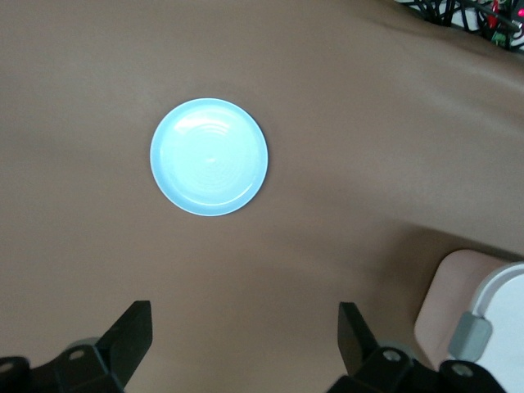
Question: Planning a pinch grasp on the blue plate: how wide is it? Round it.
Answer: ~7in

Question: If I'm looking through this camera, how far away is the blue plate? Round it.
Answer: ~20in

